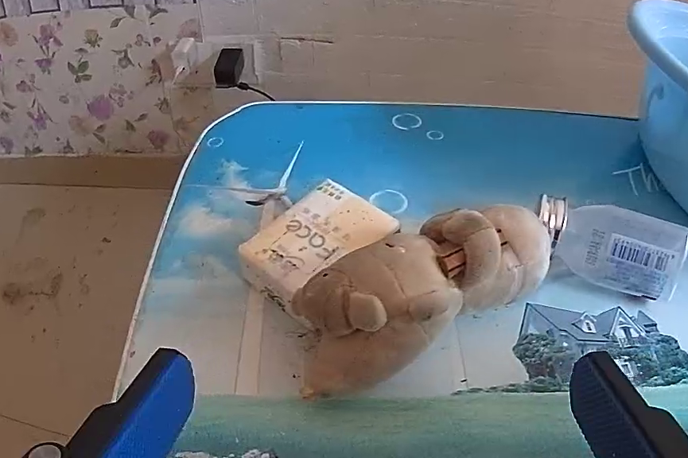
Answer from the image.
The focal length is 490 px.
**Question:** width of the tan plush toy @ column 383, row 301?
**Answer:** 4.1 centimetres

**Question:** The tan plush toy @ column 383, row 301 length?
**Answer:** 10.7 centimetres

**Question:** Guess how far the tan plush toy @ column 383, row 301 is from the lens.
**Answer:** 16.5 centimetres

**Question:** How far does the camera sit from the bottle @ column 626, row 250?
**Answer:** 21.3 centimetres

